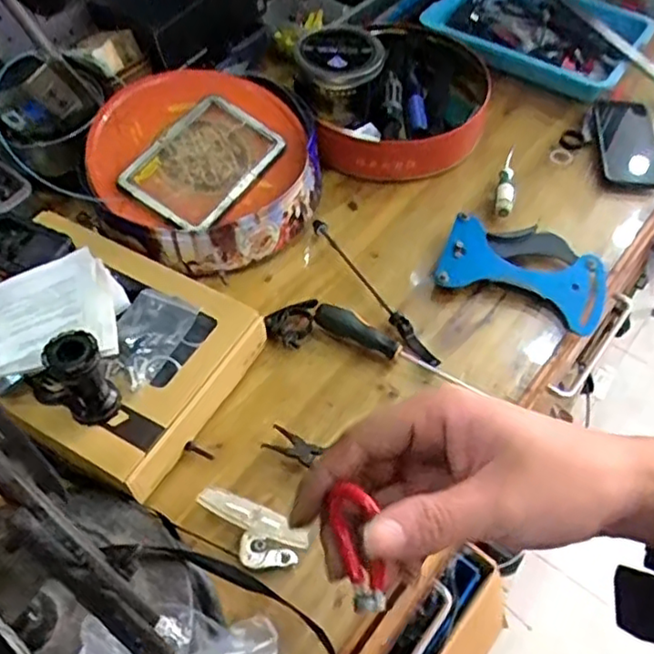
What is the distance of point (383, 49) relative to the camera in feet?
2.997

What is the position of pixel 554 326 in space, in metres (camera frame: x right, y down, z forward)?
(0.266, -0.001, 0.772)

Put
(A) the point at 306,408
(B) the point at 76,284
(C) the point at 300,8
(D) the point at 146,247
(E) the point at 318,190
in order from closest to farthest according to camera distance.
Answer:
(B) the point at 76,284 < (A) the point at 306,408 < (D) the point at 146,247 < (E) the point at 318,190 < (C) the point at 300,8

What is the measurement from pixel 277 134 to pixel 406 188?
0.185 m

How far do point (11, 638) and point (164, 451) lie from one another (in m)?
0.303

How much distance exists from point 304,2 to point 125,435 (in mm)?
738

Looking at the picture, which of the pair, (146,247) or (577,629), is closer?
(146,247)

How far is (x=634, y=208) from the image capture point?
940mm

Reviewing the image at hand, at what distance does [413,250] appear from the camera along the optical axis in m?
0.825

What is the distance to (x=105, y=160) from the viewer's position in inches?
30.71

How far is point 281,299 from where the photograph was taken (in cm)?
87.0

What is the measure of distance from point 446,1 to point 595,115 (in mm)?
289

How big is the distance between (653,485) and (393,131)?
734 mm

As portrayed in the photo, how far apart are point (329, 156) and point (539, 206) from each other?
0.324 metres

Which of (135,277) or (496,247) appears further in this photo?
(496,247)

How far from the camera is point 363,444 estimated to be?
284mm

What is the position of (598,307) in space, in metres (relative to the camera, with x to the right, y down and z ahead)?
(0.326, -0.023, 0.789)

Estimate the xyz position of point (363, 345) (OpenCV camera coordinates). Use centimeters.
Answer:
(4.1, 2.1, 73.2)

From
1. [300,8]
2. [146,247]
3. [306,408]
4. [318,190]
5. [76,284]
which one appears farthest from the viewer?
[300,8]

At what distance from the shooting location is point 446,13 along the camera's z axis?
0.999 meters

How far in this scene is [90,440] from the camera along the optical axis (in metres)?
0.616

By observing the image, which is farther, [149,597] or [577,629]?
[577,629]

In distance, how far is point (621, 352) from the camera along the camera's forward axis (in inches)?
67.72
